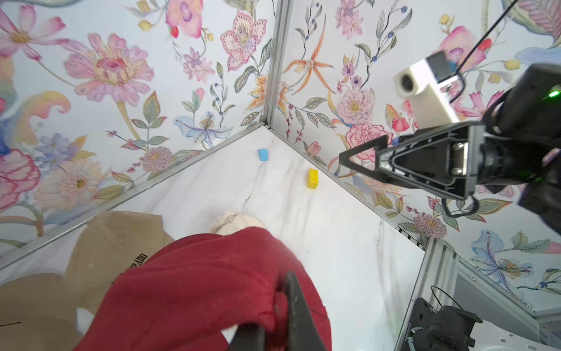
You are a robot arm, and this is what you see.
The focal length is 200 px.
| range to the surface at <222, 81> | 0.633 m |
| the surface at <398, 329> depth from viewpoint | 0.461 m |
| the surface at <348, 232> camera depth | 0.597 m |
